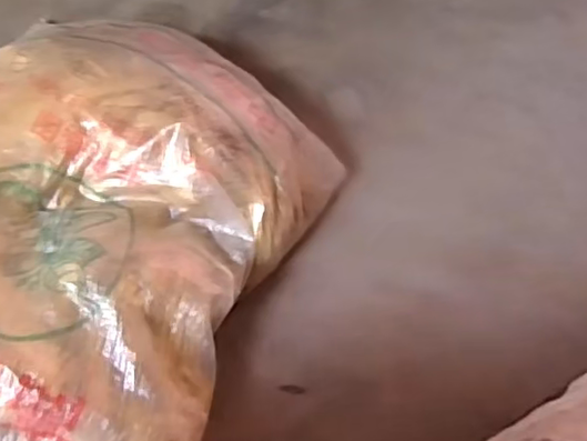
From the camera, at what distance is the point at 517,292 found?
903 mm

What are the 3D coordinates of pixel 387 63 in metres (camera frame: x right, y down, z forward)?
(0.158, -0.277, 1.175)

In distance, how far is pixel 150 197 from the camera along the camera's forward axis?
2.550 ft

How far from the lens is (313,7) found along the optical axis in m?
1.196

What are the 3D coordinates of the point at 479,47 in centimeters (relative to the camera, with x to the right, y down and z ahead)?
(32.6, -31.7, 123.2)

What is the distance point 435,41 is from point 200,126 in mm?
610

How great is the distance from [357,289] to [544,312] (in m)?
0.229

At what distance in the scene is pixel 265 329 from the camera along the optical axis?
32.31 inches

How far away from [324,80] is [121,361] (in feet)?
2.098

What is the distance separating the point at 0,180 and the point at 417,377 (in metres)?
0.551

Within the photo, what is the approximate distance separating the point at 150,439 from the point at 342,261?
351 millimetres

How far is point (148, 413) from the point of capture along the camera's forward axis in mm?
651

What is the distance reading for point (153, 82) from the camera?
0.817 m

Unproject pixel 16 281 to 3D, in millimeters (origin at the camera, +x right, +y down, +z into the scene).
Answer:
(-294, 64, 671)

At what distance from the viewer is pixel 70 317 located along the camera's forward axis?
657 mm

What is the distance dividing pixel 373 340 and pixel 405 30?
0.629 m

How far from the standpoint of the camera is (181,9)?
1128 mm

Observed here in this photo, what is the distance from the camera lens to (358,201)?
944 millimetres
